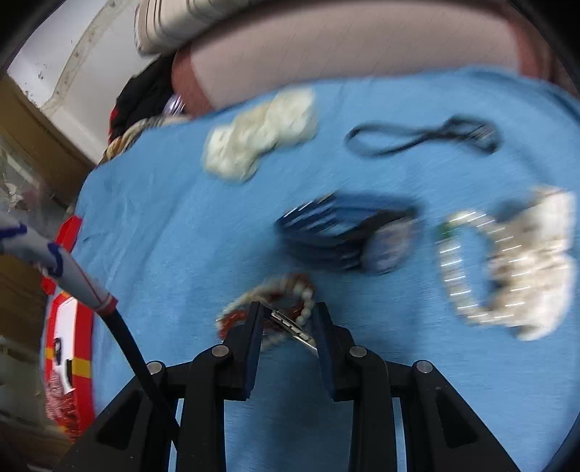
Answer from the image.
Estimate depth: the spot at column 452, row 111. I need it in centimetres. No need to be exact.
16 centimetres.
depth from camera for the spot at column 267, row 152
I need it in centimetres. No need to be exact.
21 centimetres.
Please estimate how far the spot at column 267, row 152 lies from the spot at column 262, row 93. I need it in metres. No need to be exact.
0.22 metres.
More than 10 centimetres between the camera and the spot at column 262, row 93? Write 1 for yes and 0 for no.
1
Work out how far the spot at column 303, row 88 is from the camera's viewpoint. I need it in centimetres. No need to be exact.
28 centimetres.
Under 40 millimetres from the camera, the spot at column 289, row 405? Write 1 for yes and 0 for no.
0
